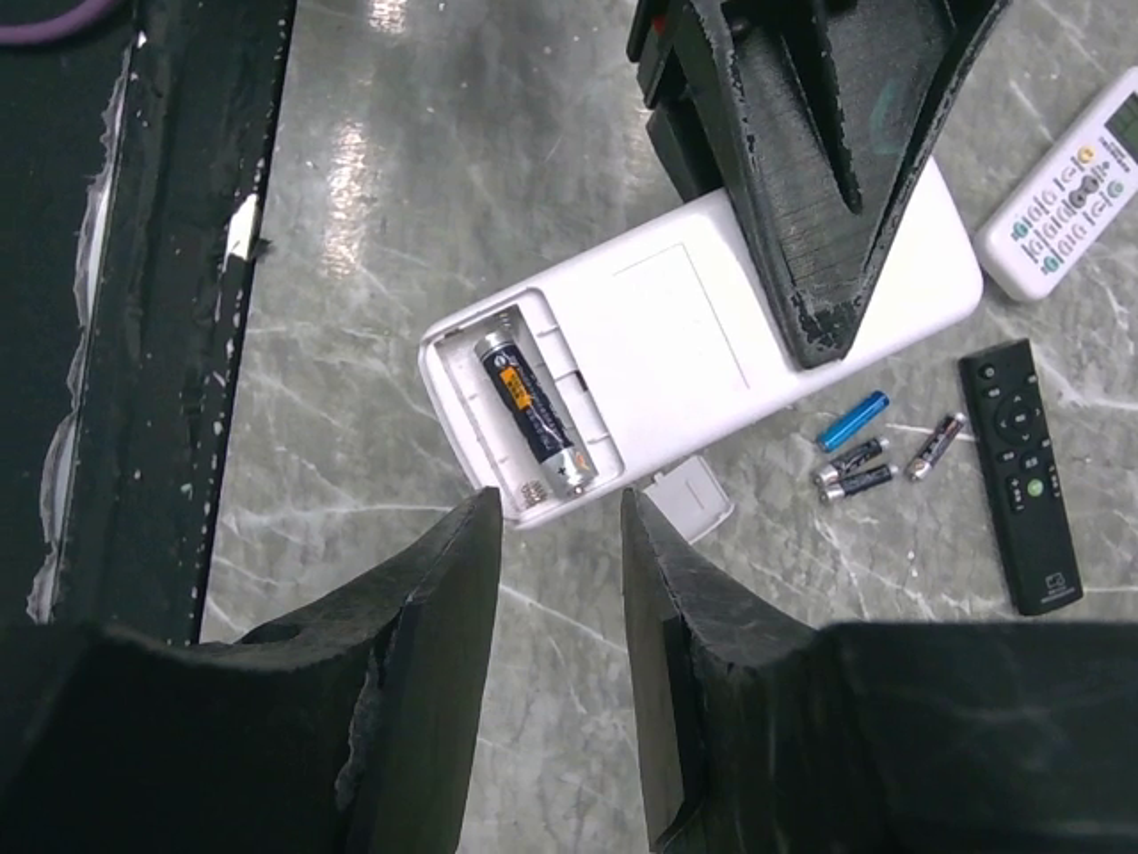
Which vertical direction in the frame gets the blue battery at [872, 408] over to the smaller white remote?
Up.
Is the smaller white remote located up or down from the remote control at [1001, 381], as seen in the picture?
Up.
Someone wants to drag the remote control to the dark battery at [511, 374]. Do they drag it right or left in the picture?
Left.
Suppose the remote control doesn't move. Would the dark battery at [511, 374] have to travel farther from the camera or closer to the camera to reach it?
Farther.
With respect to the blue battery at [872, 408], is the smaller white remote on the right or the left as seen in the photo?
Right.
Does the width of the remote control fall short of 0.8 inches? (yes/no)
No.
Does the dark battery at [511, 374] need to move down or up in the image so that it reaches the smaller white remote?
Up.
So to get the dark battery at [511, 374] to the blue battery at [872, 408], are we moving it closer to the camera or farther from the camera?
Farther.
